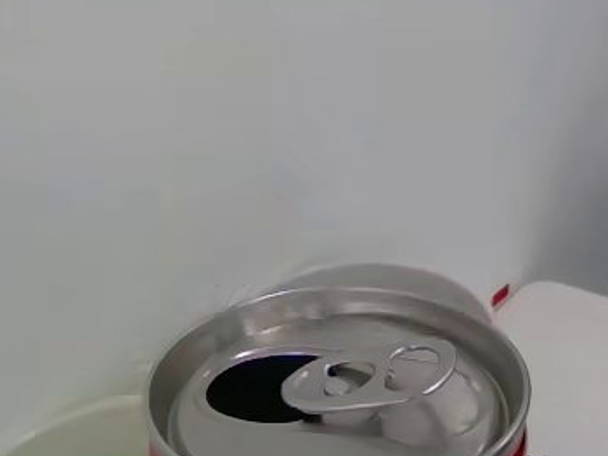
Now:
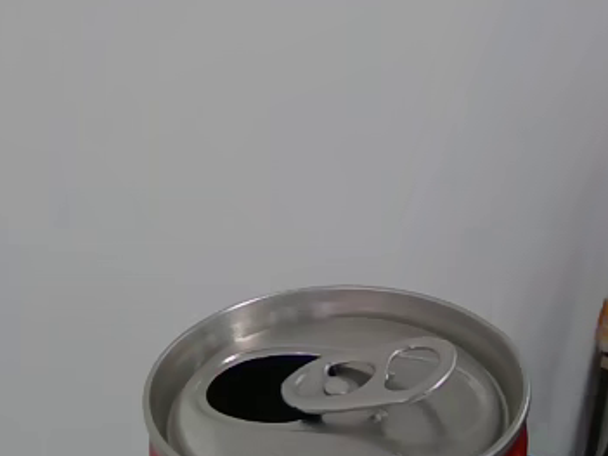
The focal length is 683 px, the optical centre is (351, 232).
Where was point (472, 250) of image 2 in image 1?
[554, 18]
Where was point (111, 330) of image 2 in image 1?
[264, 43]
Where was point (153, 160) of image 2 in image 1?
out of view
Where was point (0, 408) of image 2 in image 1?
[209, 81]
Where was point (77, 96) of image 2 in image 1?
out of view
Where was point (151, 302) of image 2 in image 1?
[286, 29]
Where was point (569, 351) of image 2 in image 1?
out of view
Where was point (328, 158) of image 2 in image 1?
out of view
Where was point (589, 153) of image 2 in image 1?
out of view
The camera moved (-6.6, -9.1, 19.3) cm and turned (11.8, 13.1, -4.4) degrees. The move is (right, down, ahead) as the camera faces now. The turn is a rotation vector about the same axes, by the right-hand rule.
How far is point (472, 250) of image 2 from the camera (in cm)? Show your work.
Same point in image 1: (554, 18)
Lens distortion: small
With the camera's turn undone = (554, 18) rotated by (-11.8, -13.1, 4.4) degrees = (397, 180)
Shift in x = 397 - 472 = -75 px
Pixels from centre = 397 - 351 = 46 px
Depth = (focal length * move right - pixels from centre * move ahead) / shift = (683 * (-6.6) - 46 * 19.3) / (-75) = (-4507.8 - 887.8) / (-75) = -5395.6 / (-75) = 71.9 cm
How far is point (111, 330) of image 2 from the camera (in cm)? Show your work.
Same point in image 1: (264, 43)
Lens distortion: small
With the camera's turn undone = (264, 43) rotated by (-11.8, -13.1, 4.4) degrees = (114, 170)
Shift in y = 170 - 330 = -160 px
Pixels from centre = 170 - 232 = -62 px
Depth = (focal length * move down - pixels from centre * move ahead) / shift = (683 * (-9.1) - (-62) * 19.3) / (-160) = (-6215.3 - (-1196.6)) / (-160) = -5018.7 / (-160) = 31.4 cm
